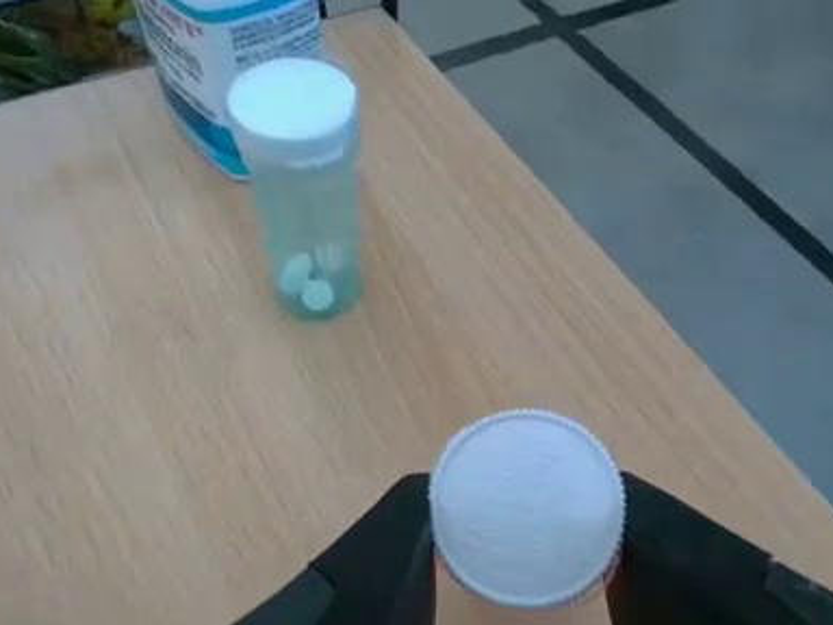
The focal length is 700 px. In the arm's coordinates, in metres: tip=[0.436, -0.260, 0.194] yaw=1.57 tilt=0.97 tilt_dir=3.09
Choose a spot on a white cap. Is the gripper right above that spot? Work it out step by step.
White cap: pixel (526, 504)
Where the gripper would land: (530, 503)
Gap right in the image ≈ -0.003 m
Gap up in the image ≈ -0.008 m
Image right, in the arm's axes = (cos(yaw), sin(yaw)) = (cos(1.57), sin(1.57)) = (0.001, 1.000)
Image up, in the arm's axes = (-sin(yaw), cos(yaw)) = (-1.000, 0.001)
Move = gap right × image right + gap up × image up = -0.003 × (0.001, 1.000) + (-0.008) × (-1.000, 0.001) = (0.008, -0.003) m
Target = tip + move = (0.436, -0.260) + (0.008, -0.003) = (0.444, -0.263) m
Length of the move = √(0.008² + (-0.003)²) = 0.009 m
Lined up (within 0.02 m)? 0.009 < 0.02, so yes
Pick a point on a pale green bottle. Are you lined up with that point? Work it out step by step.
Pale green bottle: pixel (302, 207)
Where the gripper would land: (530, 503)
Gap right in the image ≈ -0.045 m
Gap up in the image ≈ 0.071 m
Image right, in the arm's axes = (cos(yaw), sin(yaw)) = (cos(1.57), sin(1.57)) = (0.001, 1.000)
Image up, in the arm's axes = (-sin(yaw), cos(yaw)) = (-1.000, 0.001)
Move = gap right × image right + gap up × image up = -0.045 × (0.001, 1.000) + 0.071 × (-1.000, 0.001) = (-0.071, -0.045) m
Target = tip + move = (0.436, -0.260) + (-0.071, -0.045) = (0.365, -0.305) m
Length of the move = √((-0.071)² + (-0.045)²) = 0.084 m
Lined up (within 0.02 m)? 0.084 ≥ 0.02, so no
